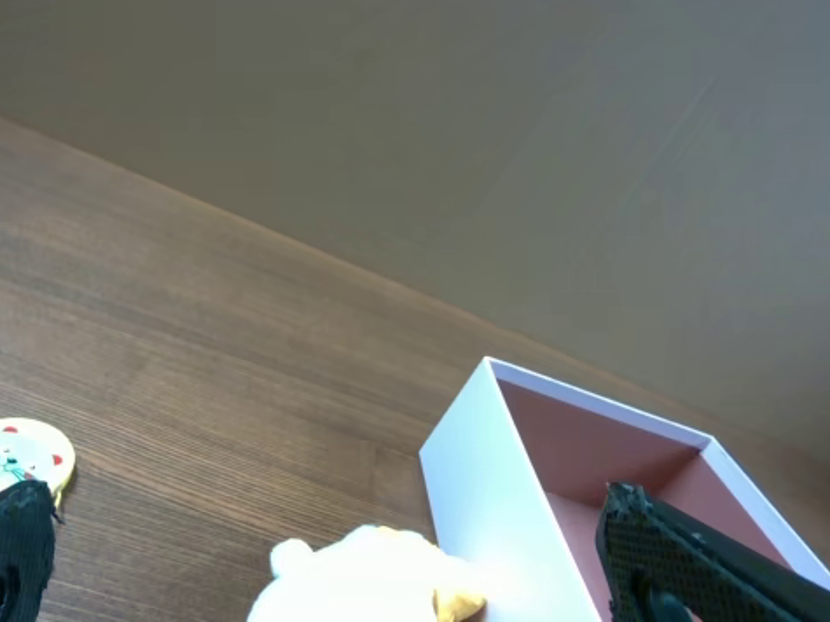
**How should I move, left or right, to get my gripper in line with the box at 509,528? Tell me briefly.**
Right, judging by the image.

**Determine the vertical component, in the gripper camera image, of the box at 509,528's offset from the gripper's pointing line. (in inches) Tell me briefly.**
Just 5.7 inches down.

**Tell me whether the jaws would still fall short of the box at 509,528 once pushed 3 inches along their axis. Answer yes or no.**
Yes

